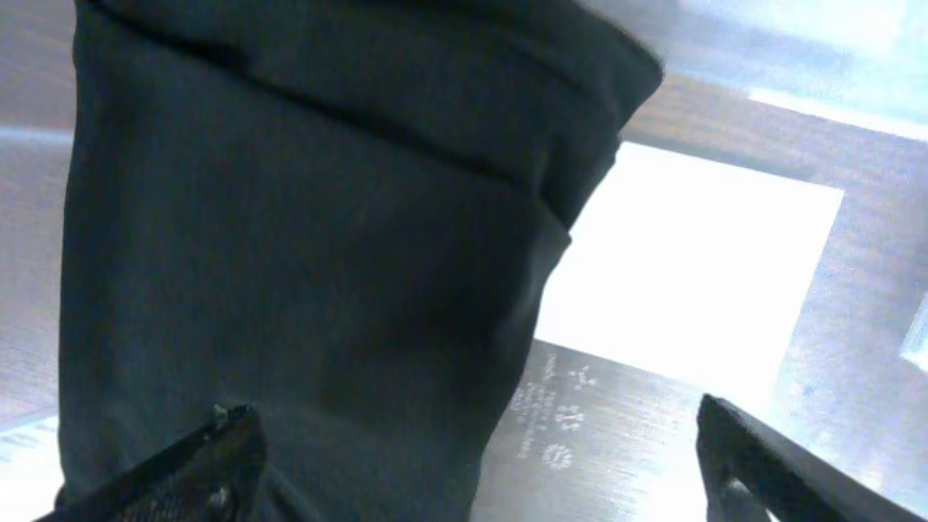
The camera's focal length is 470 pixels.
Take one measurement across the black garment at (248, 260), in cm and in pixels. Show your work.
True size ≈ 18.4 cm
Edge pixels: (63, 260), (557, 260)
Size in pixels = 557 − 63 = 494 px
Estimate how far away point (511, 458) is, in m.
0.17
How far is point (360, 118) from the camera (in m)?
0.15
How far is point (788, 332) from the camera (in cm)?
15.8
